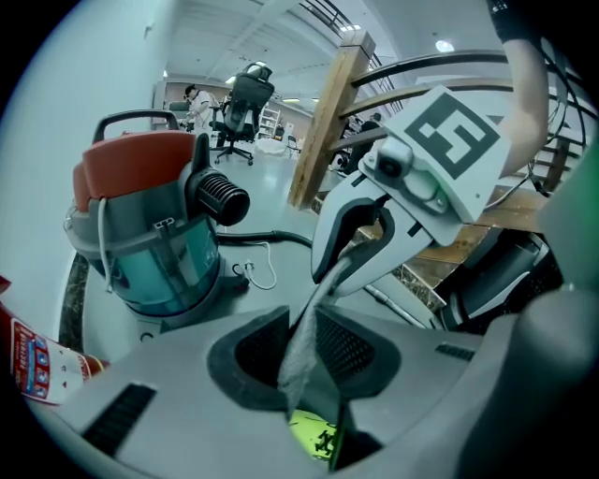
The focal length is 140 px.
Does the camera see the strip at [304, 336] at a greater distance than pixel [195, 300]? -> no
